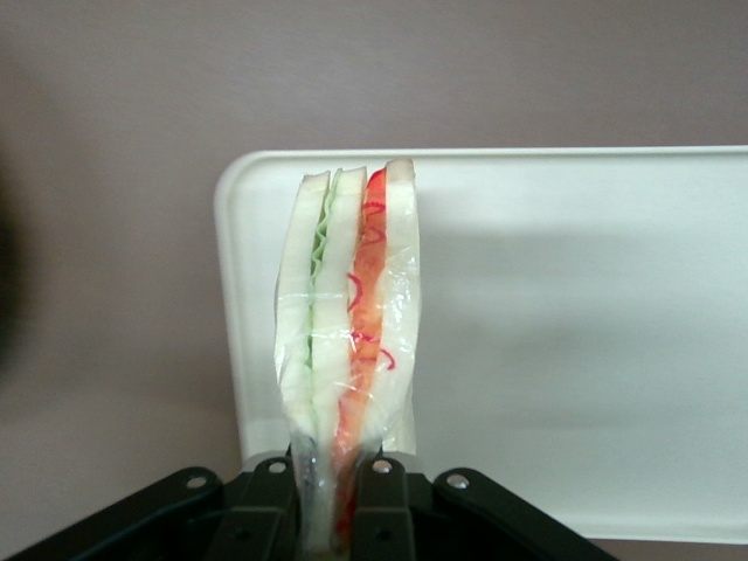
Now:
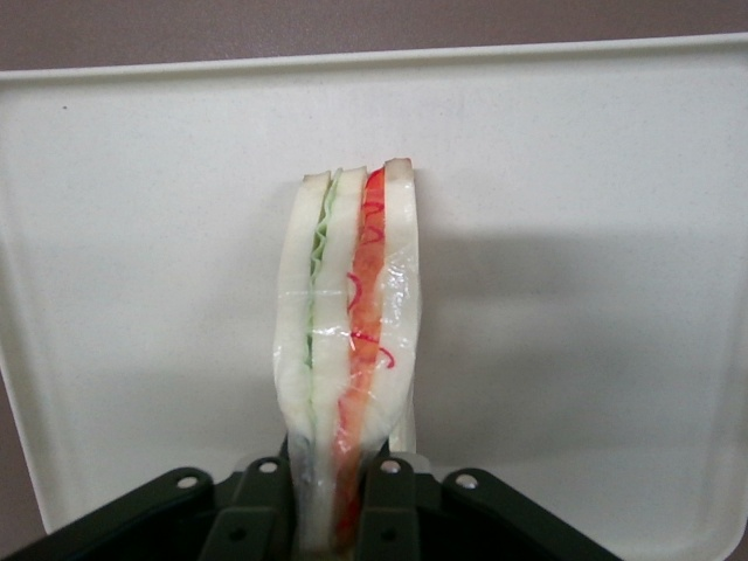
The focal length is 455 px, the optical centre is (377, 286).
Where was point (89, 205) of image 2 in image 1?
hidden
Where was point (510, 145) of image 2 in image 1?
[644, 214]
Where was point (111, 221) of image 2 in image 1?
hidden
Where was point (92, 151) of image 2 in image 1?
hidden
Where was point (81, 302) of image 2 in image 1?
hidden
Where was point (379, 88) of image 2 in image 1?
[550, 169]
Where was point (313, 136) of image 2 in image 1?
[496, 201]
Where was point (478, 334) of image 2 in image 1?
[604, 352]
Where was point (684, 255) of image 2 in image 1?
out of view
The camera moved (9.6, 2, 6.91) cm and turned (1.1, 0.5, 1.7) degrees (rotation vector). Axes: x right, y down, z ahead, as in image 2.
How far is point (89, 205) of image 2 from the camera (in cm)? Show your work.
Same point in image 1: hidden, so can't triangulate
Depth by eye ≈ 21.6 cm
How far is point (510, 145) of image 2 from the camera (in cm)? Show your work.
Same point in image 1: (644, 214)
Lens distortion: small
With the camera's turn undone = (644, 214) rotated by (-1.1, -0.5, -1.7) degrees = (636, 216)
Shift in x = 636 - 510 = 126 px
Pixels from centre = 636 - 377 = 259 px
Depth = (focal length × move right - pixels from centre × move ahead) / shift = (455 × 9.6 - 259 × 6.91) / 126 = (4368 - 1789.69) / 126 = 2578.31 / 126 = 20.5 cm
